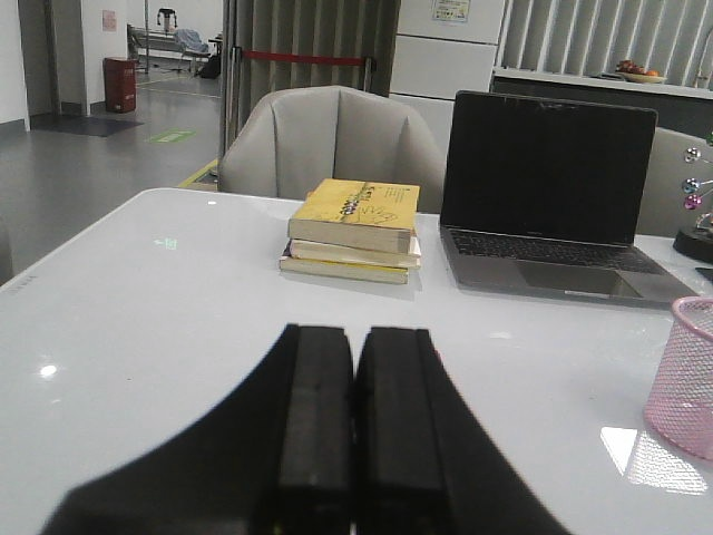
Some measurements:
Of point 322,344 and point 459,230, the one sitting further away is point 459,230.
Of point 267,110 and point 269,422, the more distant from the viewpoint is point 267,110.
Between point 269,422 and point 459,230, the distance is 772 mm.
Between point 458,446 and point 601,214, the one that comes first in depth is point 458,446.
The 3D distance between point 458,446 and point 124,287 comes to 561 mm.
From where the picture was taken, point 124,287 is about 574 mm away.
